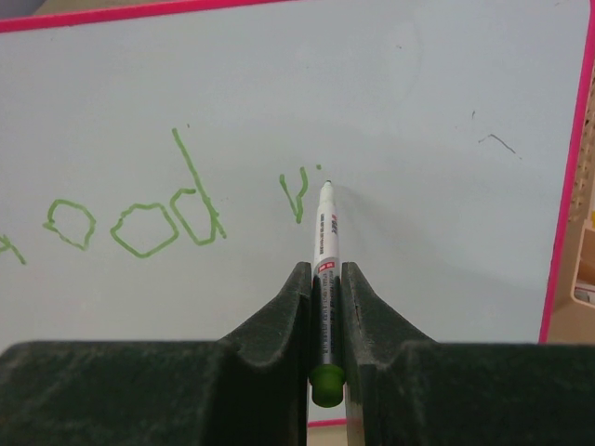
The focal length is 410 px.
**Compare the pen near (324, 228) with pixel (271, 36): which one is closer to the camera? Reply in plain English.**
Depth-wise, of the pen near (324, 228) and pixel (271, 36), the nearer is the pen near (324, 228).

